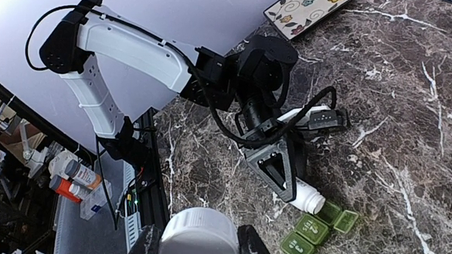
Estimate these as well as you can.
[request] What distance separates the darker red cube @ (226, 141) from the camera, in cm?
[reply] can't see any darker red cube
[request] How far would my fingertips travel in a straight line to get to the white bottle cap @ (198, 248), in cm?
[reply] 1.7
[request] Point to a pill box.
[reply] (320, 227)
